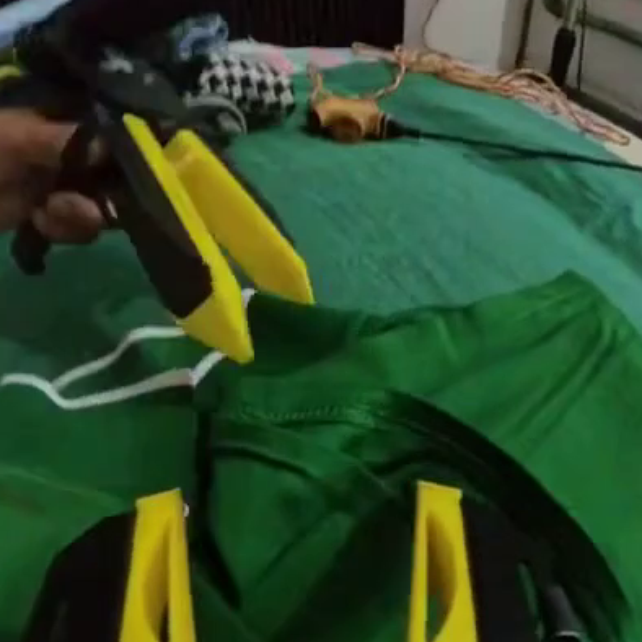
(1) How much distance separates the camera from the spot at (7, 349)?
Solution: The spot at (7, 349) lies at roughly 0.313m from the camera.
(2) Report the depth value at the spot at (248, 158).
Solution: The spot at (248, 158) sits 0.544m from the camera.
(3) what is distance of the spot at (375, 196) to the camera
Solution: Along the camera's viewing axis, the spot at (375, 196) is 0.463m out.
